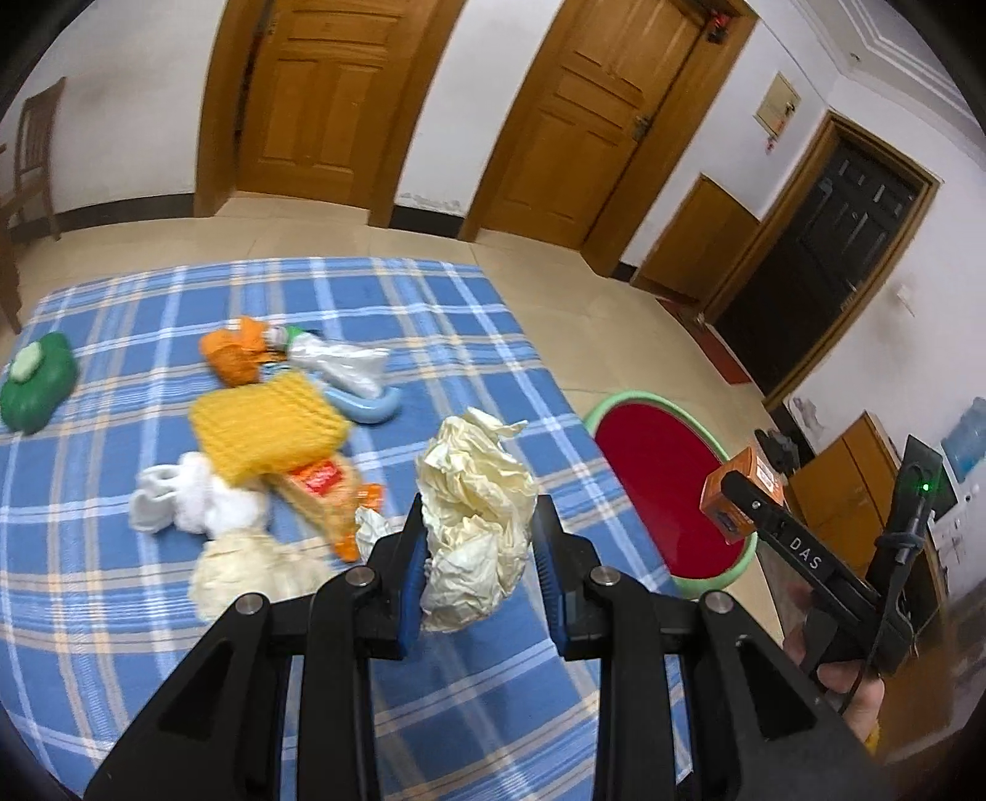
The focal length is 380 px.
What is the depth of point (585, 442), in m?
0.310
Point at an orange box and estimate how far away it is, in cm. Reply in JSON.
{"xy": [717, 507], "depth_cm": 22.7}
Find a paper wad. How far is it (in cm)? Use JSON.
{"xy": [477, 493], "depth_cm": 9.8}
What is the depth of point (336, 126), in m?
1.323
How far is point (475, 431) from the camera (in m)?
0.118
